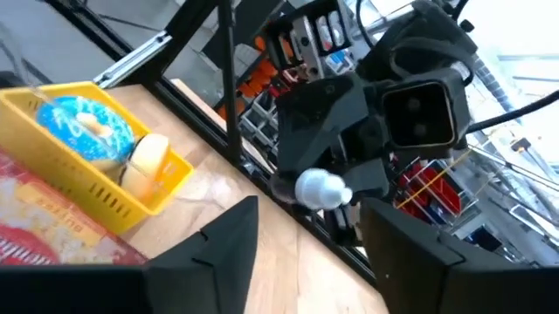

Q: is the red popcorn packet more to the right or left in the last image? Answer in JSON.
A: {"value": "left"}
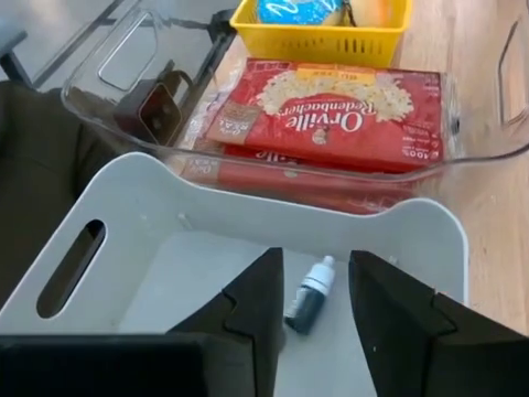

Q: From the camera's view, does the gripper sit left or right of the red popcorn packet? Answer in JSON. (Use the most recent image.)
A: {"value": "left"}
